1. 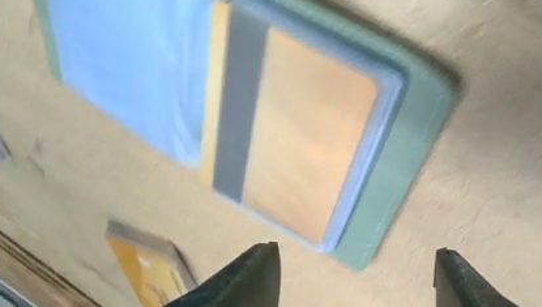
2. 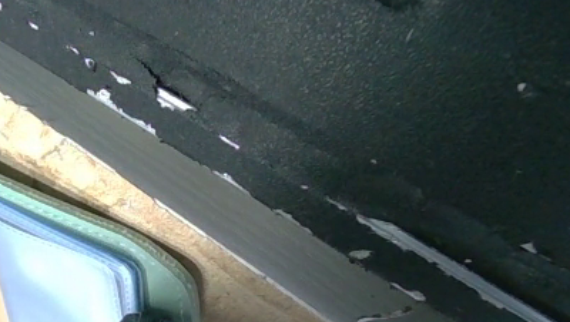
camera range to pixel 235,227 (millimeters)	117
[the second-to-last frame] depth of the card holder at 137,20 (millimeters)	200
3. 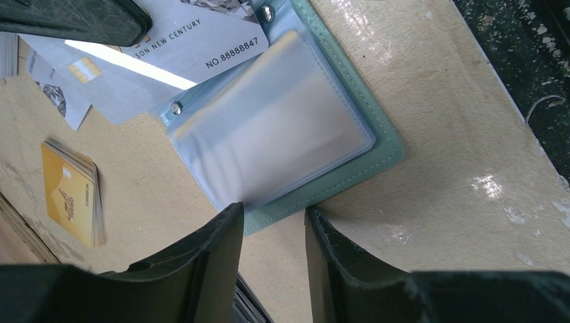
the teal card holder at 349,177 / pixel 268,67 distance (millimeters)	59
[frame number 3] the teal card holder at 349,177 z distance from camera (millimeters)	130
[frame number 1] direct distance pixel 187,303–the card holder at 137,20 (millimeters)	122
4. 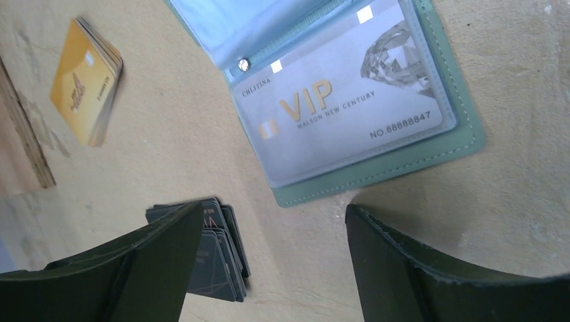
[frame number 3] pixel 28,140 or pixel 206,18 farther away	pixel 28,140
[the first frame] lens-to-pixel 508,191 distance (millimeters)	157
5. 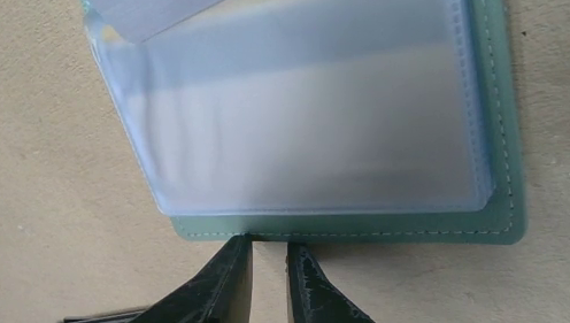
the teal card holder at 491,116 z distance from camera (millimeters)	102
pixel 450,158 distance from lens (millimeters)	107
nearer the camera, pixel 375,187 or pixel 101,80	pixel 375,187
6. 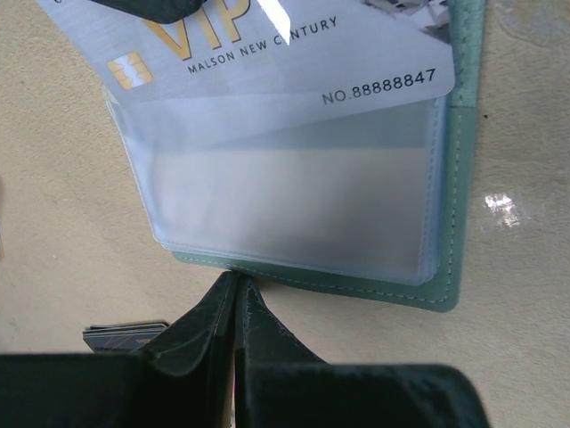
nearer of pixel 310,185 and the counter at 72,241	pixel 310,185
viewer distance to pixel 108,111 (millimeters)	130
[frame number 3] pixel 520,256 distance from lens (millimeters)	117
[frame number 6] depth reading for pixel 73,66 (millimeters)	125
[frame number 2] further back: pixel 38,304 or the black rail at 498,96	pixel 38,304
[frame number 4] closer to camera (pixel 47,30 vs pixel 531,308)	pixel 531,308
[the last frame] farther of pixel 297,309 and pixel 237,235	pixel 297,309
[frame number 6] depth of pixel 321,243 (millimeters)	114
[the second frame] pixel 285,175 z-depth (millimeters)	98
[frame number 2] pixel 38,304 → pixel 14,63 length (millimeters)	68
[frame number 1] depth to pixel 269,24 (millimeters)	160
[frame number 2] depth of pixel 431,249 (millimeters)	91
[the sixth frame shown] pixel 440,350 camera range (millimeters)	131
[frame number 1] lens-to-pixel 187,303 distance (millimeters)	104
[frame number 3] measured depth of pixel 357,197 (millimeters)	137
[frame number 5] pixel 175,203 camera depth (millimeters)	148
